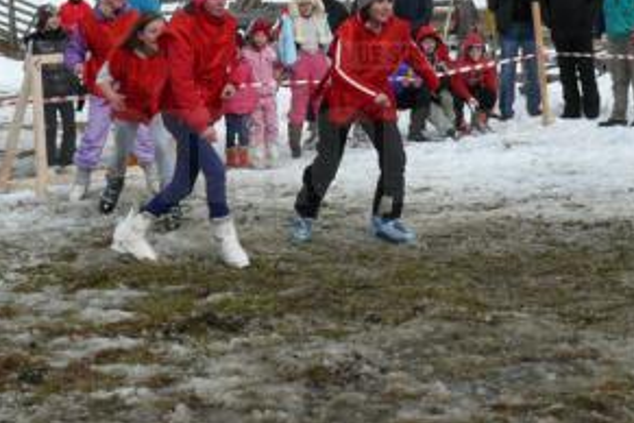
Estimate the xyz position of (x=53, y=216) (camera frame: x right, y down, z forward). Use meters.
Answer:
(-2.18, 0.05, 10.11)

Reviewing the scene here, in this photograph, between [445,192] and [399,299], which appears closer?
[399,299]

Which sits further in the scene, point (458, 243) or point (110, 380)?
point (458, 243)

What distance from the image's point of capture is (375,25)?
8.59 m

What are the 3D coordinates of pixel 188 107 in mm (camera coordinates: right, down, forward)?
(-873, -702, 8316)

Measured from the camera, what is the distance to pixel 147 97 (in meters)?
9.19

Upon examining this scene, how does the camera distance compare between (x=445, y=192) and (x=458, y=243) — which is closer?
(x=458, y=243)

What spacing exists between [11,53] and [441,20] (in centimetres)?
941

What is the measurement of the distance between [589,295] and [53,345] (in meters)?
3.09

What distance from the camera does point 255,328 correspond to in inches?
263

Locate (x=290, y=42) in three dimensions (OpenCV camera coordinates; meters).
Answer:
(-0.30, -1.93, 14.00)

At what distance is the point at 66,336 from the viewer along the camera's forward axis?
21.6 feet

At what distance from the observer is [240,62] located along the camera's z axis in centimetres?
1319

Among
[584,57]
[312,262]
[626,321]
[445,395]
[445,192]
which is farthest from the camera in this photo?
[584,57]

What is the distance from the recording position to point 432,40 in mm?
14543

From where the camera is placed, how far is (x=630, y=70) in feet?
47.2

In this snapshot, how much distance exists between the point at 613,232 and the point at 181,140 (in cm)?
320

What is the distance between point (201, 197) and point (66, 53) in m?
2.06

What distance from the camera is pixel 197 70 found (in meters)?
8.53

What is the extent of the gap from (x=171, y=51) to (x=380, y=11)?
1.48m

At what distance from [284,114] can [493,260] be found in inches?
325

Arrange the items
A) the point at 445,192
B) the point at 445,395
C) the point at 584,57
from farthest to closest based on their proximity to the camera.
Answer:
the point at 584,57 → the point at 445,192 → the point at 445,395

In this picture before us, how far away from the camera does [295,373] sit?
590cm
